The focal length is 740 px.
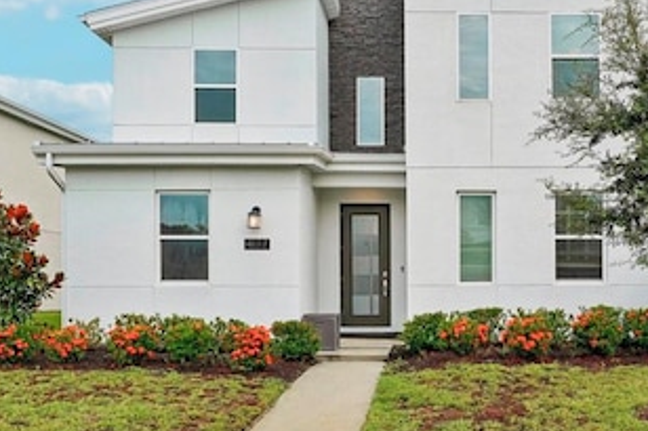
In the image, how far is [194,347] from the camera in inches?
415

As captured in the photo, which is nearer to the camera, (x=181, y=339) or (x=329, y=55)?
(x=181, y=339)

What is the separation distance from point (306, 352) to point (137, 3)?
697 cm

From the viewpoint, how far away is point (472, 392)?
8.23m

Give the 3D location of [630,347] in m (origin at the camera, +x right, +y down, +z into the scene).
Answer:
(4.55, 1.96, 10.34)

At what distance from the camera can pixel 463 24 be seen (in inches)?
486

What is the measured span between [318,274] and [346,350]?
7.90 ft

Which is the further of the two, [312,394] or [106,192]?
[106,192]

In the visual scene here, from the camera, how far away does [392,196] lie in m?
14.0

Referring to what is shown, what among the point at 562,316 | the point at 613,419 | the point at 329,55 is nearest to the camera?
the point at 613,419

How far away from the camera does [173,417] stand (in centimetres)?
782

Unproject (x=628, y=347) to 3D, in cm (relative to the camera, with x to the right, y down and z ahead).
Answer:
(452, 197, 1037)

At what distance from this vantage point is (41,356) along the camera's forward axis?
1111cm

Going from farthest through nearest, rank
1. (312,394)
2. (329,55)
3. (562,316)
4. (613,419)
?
(329,55)
(562,316)
(312,394)
(613,419)

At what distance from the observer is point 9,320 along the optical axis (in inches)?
468

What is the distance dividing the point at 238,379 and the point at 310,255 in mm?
4154

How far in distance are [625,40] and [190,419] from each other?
5804 millimetres

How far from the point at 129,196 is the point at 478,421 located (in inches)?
318

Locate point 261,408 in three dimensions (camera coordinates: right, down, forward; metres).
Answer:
(-0.67, 2.14, 8.18)

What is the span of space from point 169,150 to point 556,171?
6377 mm

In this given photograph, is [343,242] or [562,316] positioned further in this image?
[343,242]

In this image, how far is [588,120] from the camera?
714 centimetres

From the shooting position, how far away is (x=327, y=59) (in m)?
14.9
